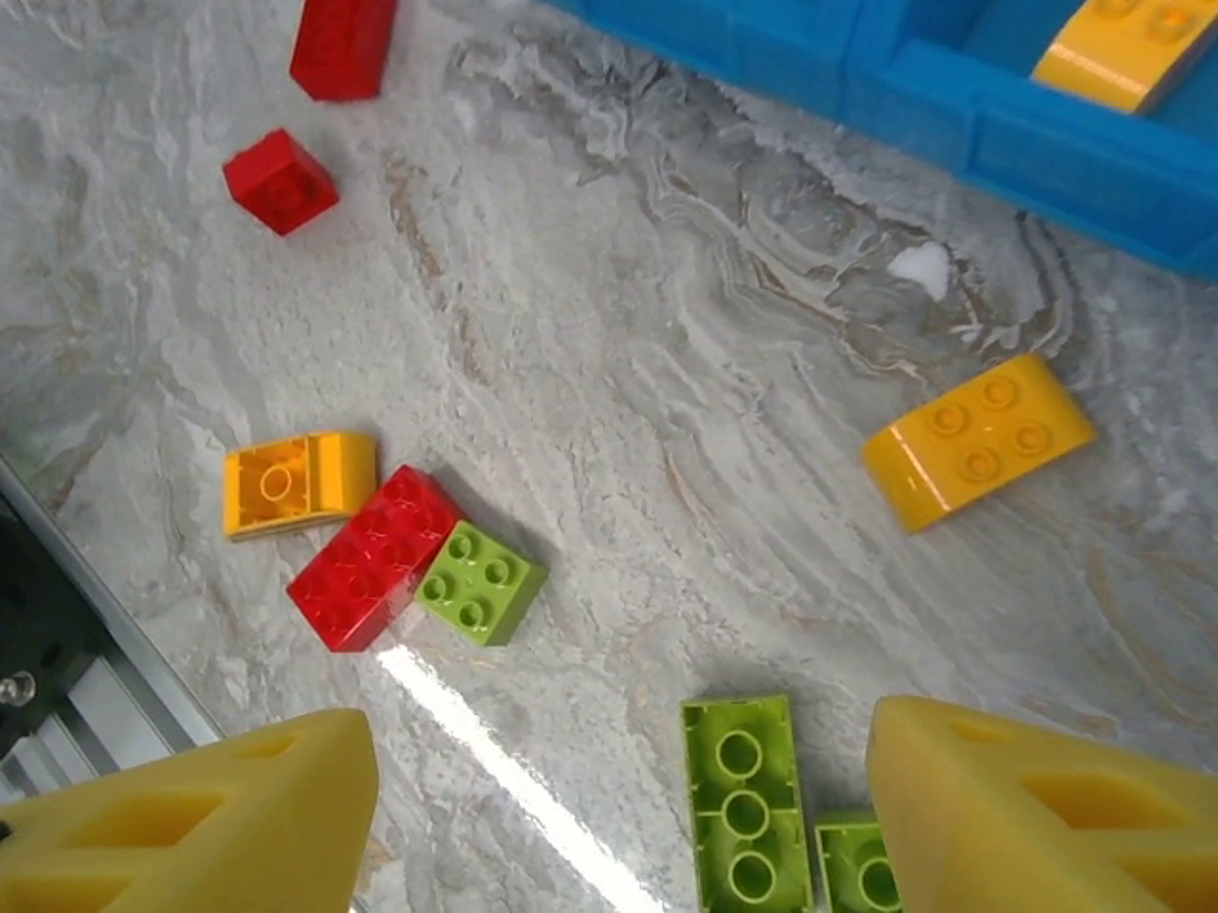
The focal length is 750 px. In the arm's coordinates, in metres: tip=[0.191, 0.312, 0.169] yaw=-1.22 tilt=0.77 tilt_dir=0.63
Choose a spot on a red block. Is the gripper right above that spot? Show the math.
Red block: pixel (366, 575)
Going straight down, the gripper lands at: (735, 702)
Offset right in the image ≈ -0.124 m
Offset up in the image ≈ 0.042 m
Image right, in the arm's axes = (cos(yaw), sin(yaw)) = (cos(-1.22), sin(-1.22)) = (0.344, -0.939)
Image up, in the arm's axes = (-sin(yaw), cos(yaw)) = (0.939, 0.344)
Move = offset right × image right + offset up × image up = -0.124 × (0.344, -0.939) + 0.042 × (0.939, 0.344) = (-0.003, 0.131) m
Target = tip + move = (0.191, 0.312) + (-0.003, 0.131) = (0.188, 0.443) m
Length of the move = √((-0.003)² + 0.131²) = 0.131 m
Lined up (within 0.02 m)? 0.131 ≥ 0.02, so no
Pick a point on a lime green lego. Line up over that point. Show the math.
Lime green lego: pixel (746, 809)
Going straight down, the gripper lands at: (735, 702)
Offset right in the image ≈ 0.001 m
Offset up in the image ≈ -0.029 m
Image right, in the arm's axes = (cos(yaw), sin(yaw)) = (cos(-1.22), sin(-1.22)) = (0.344, -0.939)
Image up, in the arm's axes = (-sin(yaw), cos(yaw)) = (0.939, 0.344)
Move = offset right × image right + offset up × image up = 0.001 × (0.344, -0.939) + (-0.029) × (0.939, 0.344) = (-0.027, -0.011) m
Target = tip + move = (0.191, 0.312) + (-0.027, -0.011) = (0.164, 0.301) m
Length of the move = √((-0.027)² + (-0.011)²) = 0.029 m
Lined up before moving (within 0.02 m)? 0.029 ≥ 0.02, so no
